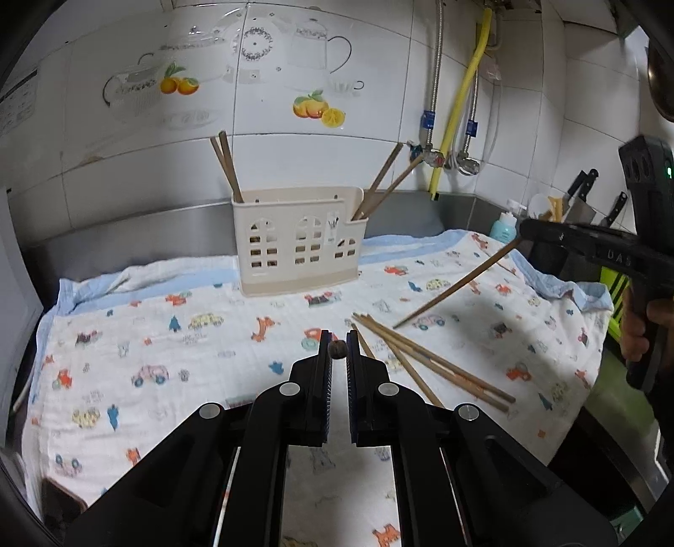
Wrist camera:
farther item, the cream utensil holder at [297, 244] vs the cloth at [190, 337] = the cream utensil holder
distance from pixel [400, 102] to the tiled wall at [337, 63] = 0.160 m
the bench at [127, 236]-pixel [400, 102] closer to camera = the bench at [127, 236]
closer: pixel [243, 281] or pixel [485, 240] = pixel [243, 281]
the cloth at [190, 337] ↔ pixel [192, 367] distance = 0.050 m
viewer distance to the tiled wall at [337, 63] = 0.351 m
